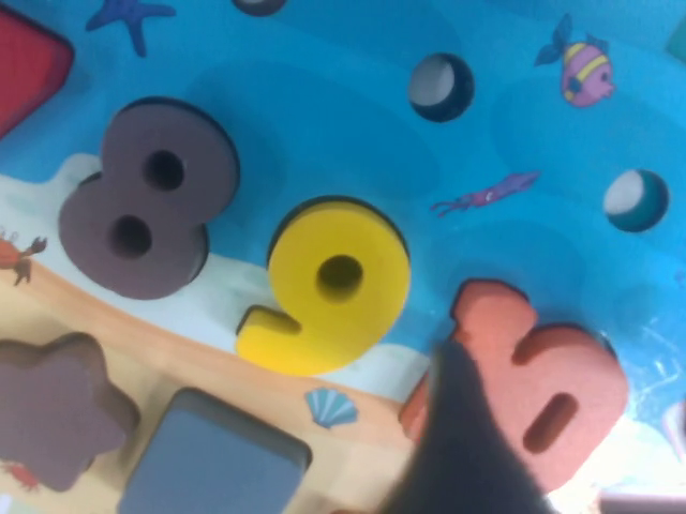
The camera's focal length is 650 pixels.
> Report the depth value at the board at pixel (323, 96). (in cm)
Maybe 12.2 cm.
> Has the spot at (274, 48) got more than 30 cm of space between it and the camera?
nope
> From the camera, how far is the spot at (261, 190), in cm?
About 12.7 cm.
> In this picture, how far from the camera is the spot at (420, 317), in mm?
I'd estimate 133 mm.
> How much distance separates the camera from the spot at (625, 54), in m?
Looks like 0.119 m.
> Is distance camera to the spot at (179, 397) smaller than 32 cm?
yep
